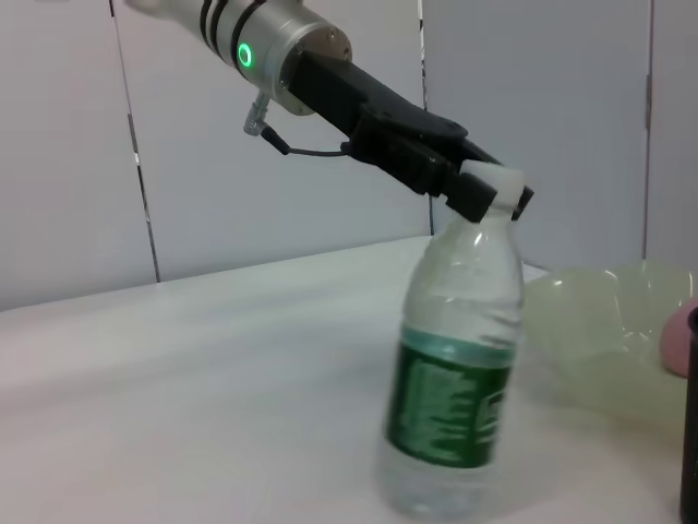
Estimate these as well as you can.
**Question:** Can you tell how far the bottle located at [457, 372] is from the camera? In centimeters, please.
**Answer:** The camera is 32.5 cm from the bottle located at [457, 372].

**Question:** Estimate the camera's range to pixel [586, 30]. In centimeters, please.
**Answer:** About 64.0 cm from the camera.

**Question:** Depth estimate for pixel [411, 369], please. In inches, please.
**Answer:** Close to 13.2 in.

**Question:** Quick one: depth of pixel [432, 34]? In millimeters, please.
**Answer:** The depth is 889 mm.

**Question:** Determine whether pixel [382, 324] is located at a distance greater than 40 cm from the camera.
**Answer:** Yep

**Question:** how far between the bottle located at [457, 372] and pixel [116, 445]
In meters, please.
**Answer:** ~0.253 m

